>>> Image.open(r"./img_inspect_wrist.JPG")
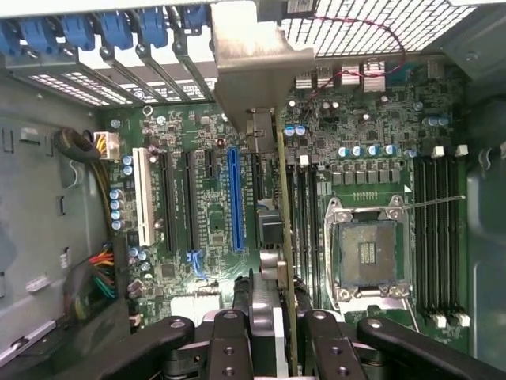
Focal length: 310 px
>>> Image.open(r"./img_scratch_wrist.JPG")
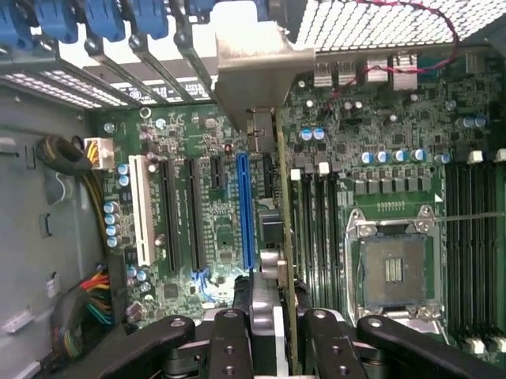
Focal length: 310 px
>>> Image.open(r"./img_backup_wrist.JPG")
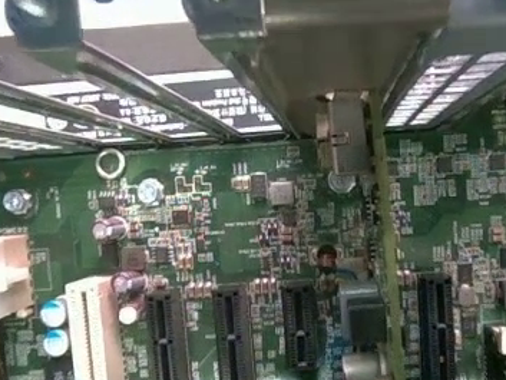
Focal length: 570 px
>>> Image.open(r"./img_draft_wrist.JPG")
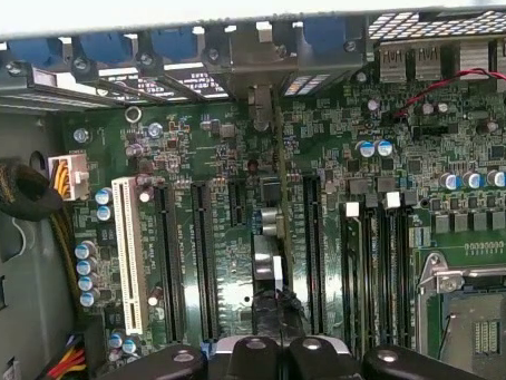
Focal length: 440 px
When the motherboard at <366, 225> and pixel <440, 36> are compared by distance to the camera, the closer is pixel <440, 36>.
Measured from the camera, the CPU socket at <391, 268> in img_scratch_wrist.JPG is 0.25 m away.
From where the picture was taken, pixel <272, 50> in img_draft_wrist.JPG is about 0.13 m away.
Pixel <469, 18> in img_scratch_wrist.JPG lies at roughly 0.17 m from the camera.
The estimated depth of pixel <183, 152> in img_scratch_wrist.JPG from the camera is 0.25 m.
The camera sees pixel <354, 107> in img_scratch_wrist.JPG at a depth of 0.24 m.
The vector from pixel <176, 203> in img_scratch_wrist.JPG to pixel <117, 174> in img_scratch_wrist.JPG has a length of 0.05 m.
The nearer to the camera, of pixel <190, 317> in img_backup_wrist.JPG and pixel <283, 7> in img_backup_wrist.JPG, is pixel <283, 7> in img_backup_wrist.JPG.
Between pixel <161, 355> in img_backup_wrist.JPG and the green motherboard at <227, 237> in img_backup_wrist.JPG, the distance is 0.04 m.
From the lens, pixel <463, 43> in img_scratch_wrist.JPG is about 0.21 m away.
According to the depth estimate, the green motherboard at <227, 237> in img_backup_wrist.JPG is 0.17 m from the camera.
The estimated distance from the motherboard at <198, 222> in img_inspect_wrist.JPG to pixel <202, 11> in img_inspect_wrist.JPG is 0.17 m.
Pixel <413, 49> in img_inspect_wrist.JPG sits 0.23 m from the camera.
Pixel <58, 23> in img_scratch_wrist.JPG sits 0.13 m from the camera.
